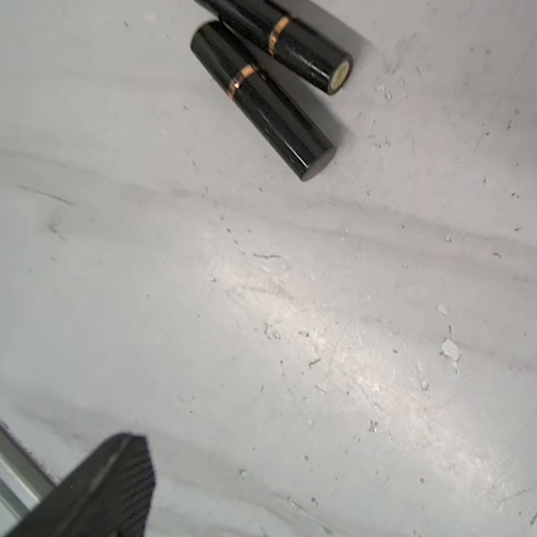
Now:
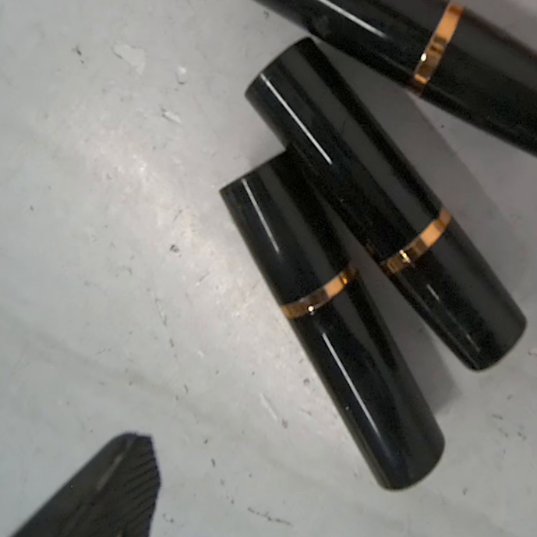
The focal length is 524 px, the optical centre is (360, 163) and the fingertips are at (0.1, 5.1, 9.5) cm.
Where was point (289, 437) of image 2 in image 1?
[265, 197]
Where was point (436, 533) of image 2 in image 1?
[361, 229]
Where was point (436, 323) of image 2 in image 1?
[302, 70]
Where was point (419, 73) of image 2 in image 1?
out of view
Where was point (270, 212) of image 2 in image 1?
[210, 45]
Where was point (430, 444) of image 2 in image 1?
[323, 147]
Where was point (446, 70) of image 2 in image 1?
out of view
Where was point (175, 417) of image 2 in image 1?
[203, 208]
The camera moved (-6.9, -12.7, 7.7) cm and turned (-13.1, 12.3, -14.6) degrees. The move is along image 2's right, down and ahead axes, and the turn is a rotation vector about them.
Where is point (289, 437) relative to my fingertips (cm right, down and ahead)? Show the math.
Same point in image 1: (265, 197)
Lens distortion: small
Without the rotation = (265, 197) rotated by (13.1, -12.3, 14.6) degrees = (150, 33)
Shift in y = 33 - 437 = -404 px
Pixels from centre = 33 - 163 = -130 px
Depth = (focal length * move down - pixels from centre * move ahead) / shift = (524 * (-12.7) - (-130) * 7.7) / (-404) = (-6654.8 - (-1001)) / (-404) = -5653.8 / (-404) = 14.0 cm
Right of the camera ~ -1.9 cm
Down from the camera ~ 6.8 cm
Offset = (right, down, depth) - fingertips = (-1.9, 6.8, 14.0) - (0.1, 5.1, 9.5) = (-2.0, 1.7, 4.5) cm
Between the fingers? no
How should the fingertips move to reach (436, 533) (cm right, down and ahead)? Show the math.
Same point in image 1: (361, 229)
Lens distortion: small
Without the rotation = (361, 229) rotated by (13.1, -12.3, 14.6) degrees = (246, 93)
Shift in y = 93 - 533 = -440 px
Pixels from centre = 93 - 163 = -70 px
Depth = (focal length * move down - pixels from centre * move ahead) / shift = (524 * (-12.7) - (-70) * 7.7) / (-440) = (-6654.8 - (-539)) / (-440) = -6115.8 / (-440) = 13.9 cm
Right of the camera ~ 2.1 cm
Down from the camera ~ 9.2 cm
Offset = (right, down, depth) - fingertips = (2.1, 9.2, 13.9) - (0.1, 5.1, 9.5) = (2.0, 4.1, 4.4) cm
Between the fingers? no
